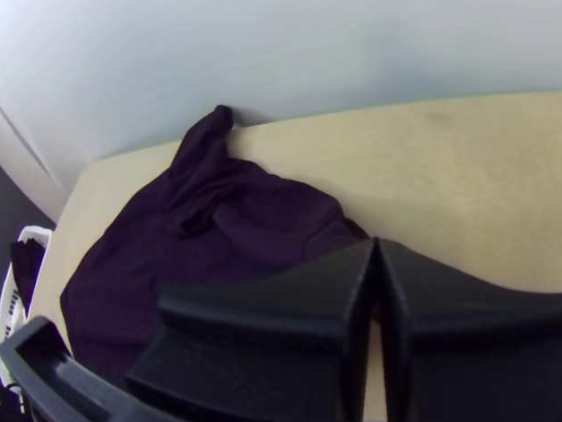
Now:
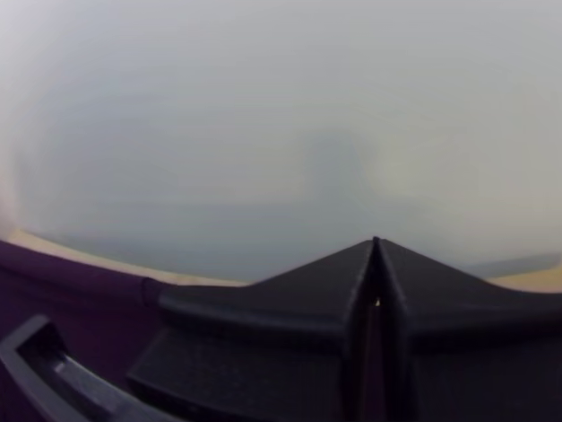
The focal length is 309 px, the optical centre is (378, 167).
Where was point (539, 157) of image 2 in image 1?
out of view
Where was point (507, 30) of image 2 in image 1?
out of view
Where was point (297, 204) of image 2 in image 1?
[338, 41]
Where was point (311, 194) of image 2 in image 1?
[348, 31]
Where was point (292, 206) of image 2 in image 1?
[335, 44]
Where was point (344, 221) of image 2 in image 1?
[379, 50]
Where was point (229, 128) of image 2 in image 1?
out of view
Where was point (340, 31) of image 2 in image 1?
out of view
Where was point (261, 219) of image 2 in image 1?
[311, 61]
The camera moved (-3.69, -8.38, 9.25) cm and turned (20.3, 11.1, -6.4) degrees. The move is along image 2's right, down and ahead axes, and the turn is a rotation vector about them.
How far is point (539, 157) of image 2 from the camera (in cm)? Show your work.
In image 1: out of view, so can't triangulate
Depth ≈ 37.6 cm
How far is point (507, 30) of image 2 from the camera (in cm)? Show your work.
In image 1: out of view, so can't triangulate
Depth ≈ 29.2 cm
